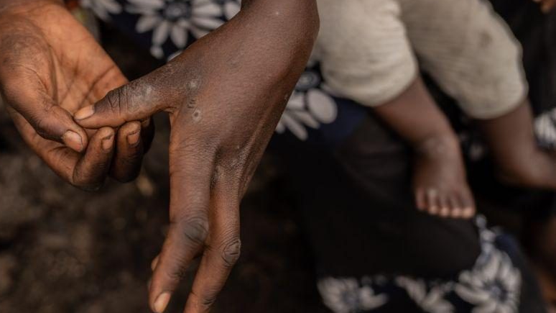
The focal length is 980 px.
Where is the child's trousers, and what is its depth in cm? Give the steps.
Position in the image: (416, 37)
Edge pixels: (318, 8), (521, 67)
Size in the image = sqrt((521 - 318)^2 + (67 - 8)^2) = 211 px
Physical size ≈ 21.8 cm
Depth = focal length * physical size / size in the image = 980 * 21.8 / 211 = 101.3 cm
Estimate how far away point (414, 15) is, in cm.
103.2
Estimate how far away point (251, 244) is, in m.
1.330
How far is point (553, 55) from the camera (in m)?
1.077
